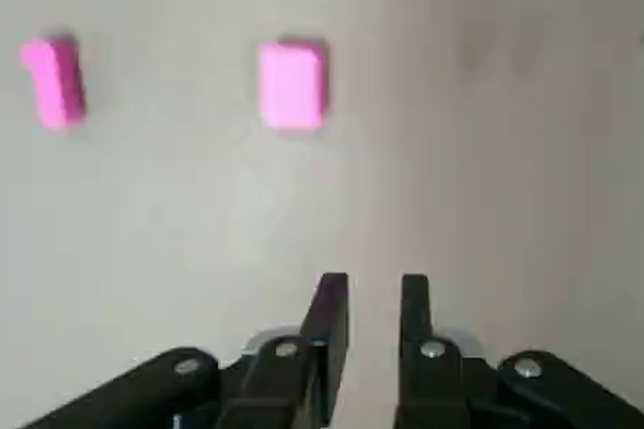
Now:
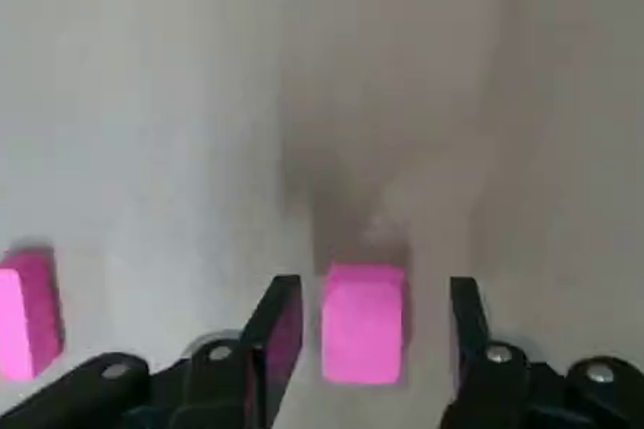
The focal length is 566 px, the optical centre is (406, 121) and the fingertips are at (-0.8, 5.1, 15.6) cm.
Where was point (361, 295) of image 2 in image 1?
[286, 66]
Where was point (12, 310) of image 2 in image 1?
[49, 75]
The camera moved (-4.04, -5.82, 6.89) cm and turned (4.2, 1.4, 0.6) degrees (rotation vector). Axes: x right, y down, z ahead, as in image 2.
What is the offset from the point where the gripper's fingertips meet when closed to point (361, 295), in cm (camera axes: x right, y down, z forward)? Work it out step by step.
Match in image 1: (286, 66)
Lens distortion: small
Without the rotation = (286, 66) rotated by (-4.2, -1.4, -0.6) degrees = (272, 109)
Shift in y = 109 - 295 = -186 px
Pixels from centre = 109 - 121 = -12 px
Depth = (focal length · move down - pixels from centre · move ahead) / shift = (566 · (-5.82) - (-12) · 6.89) / (-186) = (-3294.12 - (-82.68)) / (-186) = -3211.44 / (-186) = 17.3 cm
Right of the camera = (x - centre x) · depth / focal length = (361 - 406) · 17.3 / 566 = -1.4 cm
Down from the camera = (y - centre y) · depth / focal length = (295 - 121) · 17.3 / 566 = 5.3 cm
Offset = (right, down, depth) - fingertips = (-1.4, 5.3, 17.3) - (-0.8, 5.1, 15.6) = (-0.6, 0.2, 1.7) cm
Would closing now pinch that exact spot? no
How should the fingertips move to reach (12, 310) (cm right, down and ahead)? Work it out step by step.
Match in image 1: (49, 75)
Lens distortion: small
Without the rotation = (49, 75) rotated by (-4.2, -1.4, -0.6) degrees = (30, 120)
Shift in y = 120 - 310 = -190 px
Pixels from centre = 120 - 121 = -1 px
Depth = (focal length · move down - pixels from centre · move ahead) / shift = (566 · (-5.82) - (-1) · 6.89) / (-190) = (-3294.12 - (-6.89)) / (-190) = -3287.23 / (-190) = 17.3 cm
Right of the camera ≈ -12.2 cm
Down from the camera ≈ 5.9 cm
Offset = (right, down, depth) - fingertips = (-12.2, 5.9, 17.3) - (-0.8, 5.1, 15.6) = (-11.4, 0.8, 1.7) cm
Would closing now pinch that exact spot? no
